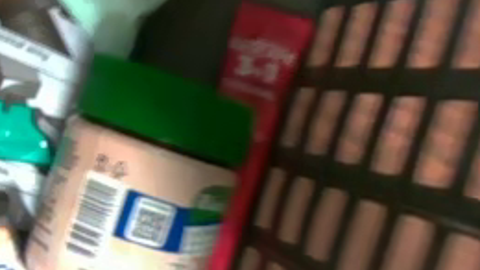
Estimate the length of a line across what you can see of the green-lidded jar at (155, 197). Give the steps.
Real size ≈ 6.2 cm
Endpoints: (55, 162), (220, 221)
Size in the image = √((220 - 55)² + (221 - 162)²) = 175 px
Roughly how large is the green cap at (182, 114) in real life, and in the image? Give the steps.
Real size ≈ 6.1 cm
Endpoints: (87, 81), (250, 139)
Size in the image = √((250 - 87)² + (139 - 81)²) = 173 px
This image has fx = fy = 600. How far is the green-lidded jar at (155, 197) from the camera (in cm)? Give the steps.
Depth = focal length · real size / size in the image = 600 · 6.2 / 175 = 21.3 cm
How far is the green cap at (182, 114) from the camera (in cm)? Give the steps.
Depth = focal length · real size / size in the image = 600 · 6.1 / 173 = 21.2 cm
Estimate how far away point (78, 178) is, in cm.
20.5
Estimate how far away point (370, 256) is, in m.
0.192
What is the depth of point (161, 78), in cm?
20.1
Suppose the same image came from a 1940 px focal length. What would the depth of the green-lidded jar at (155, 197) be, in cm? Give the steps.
Depth = focal length · real size / size in the image = 1940 · 6.2 / 175 = 68.7 cm
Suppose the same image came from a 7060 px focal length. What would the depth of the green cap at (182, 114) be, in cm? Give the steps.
Depth = focal length · real size / size in the image = 7060 · 6.1 / 173 = 248.9 cm
